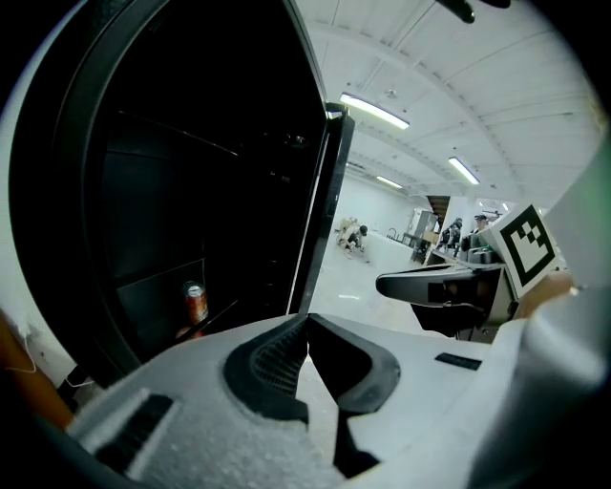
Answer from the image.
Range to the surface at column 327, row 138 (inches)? 10.8 in.
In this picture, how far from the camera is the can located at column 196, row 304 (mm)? 267 mm.
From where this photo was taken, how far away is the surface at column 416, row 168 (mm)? 3177 mm.
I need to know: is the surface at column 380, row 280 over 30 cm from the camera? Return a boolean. False
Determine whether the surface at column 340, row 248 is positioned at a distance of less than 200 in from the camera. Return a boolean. True
